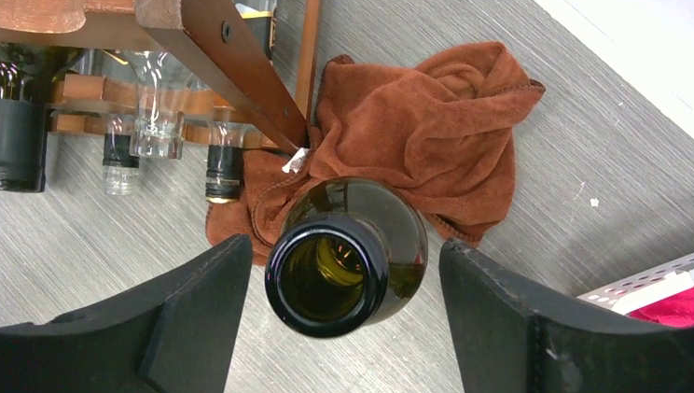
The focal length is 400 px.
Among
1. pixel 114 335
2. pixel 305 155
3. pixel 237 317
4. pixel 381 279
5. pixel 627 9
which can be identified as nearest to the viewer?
pixel 114 335

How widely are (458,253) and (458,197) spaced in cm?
21.9

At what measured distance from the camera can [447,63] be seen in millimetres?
362

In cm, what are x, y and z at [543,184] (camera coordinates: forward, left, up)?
(36.9, -18.2, 1.1)

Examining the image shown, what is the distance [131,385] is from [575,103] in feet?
1.35

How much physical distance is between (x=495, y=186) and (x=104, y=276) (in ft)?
1.24

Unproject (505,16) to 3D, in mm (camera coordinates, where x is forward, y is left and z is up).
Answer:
(383, -152, 173)

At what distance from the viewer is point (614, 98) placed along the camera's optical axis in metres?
0.37

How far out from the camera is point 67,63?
0.26m

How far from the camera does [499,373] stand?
89 mm

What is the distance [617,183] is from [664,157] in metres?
0.05

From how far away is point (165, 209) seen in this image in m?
0.39

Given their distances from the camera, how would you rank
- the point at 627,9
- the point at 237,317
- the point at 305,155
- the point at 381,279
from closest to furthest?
the point at 381,279 < the point at 237,317 < the point at 305,155 < the point at 627,9

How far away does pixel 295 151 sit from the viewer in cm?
32.5

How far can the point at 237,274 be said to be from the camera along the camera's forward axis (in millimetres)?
132

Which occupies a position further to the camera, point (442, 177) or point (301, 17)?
point (301, 17)

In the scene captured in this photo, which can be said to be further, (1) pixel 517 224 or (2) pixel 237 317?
(1) pixel 517 224

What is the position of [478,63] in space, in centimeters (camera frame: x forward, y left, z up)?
(35.8, -11.7, 11.9)

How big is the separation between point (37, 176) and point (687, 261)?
1.644 ft

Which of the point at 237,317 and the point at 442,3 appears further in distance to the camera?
the point at 442,3

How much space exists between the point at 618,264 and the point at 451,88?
0.722 ft

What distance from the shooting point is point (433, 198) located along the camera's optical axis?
0.33m

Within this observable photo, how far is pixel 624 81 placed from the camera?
0.37 meters
